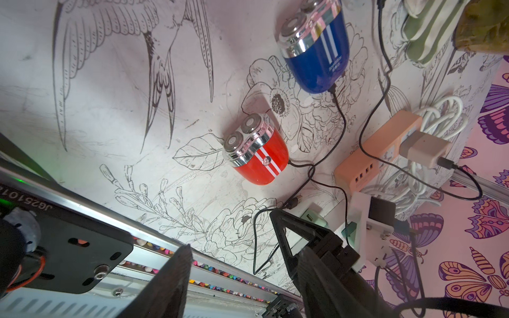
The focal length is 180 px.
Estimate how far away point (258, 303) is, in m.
0.410
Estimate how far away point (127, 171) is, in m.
0.156
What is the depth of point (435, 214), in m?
0.684
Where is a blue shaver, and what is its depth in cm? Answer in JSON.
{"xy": [313, 36], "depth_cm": 13.7}
